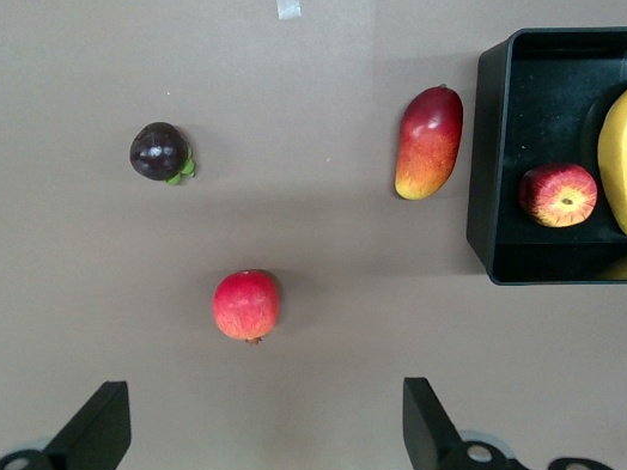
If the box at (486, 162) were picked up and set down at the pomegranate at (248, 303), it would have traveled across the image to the left.
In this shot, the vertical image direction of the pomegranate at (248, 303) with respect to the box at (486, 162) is down.
